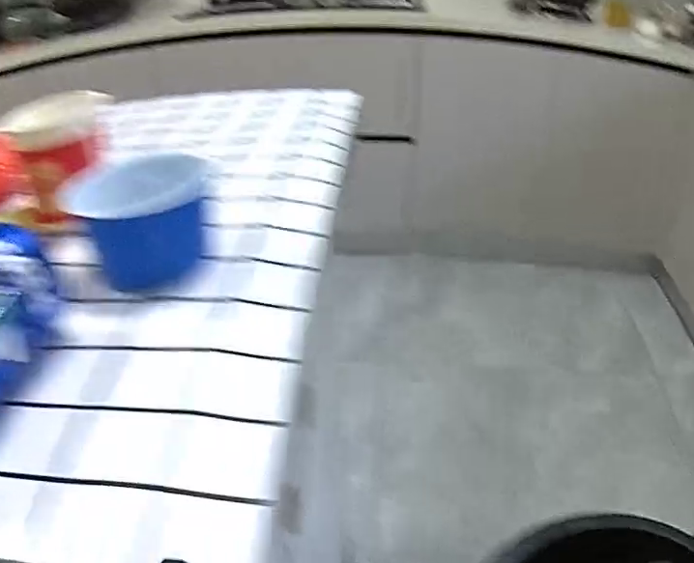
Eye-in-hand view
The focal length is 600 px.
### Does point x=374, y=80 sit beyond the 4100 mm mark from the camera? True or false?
False.

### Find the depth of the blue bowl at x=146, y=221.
Around 27.8 cm.

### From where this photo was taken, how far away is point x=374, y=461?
Around 126.9 cm.

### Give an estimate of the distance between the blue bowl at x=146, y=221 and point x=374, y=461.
Around 109.1 cm.

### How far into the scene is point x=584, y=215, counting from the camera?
Around 180.7 cm.

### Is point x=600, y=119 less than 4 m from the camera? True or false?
True.

